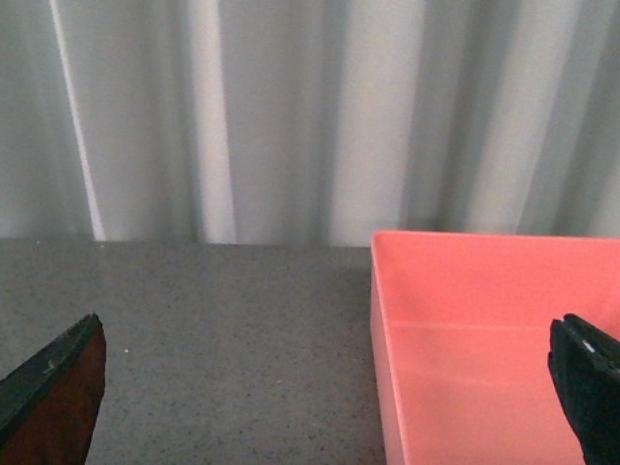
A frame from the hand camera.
The spot at pixel (x=441, y=413) sits 45cm from the camera.
The spot at pixel (x=162, y=258) has a depth from the camera of 63cm.
Relative to the camera, the spot at pixel (x=292, y=102) sits at a depth of 59cm.
Between the spot at pixel (x=289, y=233) and the spot at pixel (x=26, y=464), the one more in the foreground is the spot at pixel (x=26, y=464).
The spot at pixel (x=412, y=14) is at a depth of 51cm.
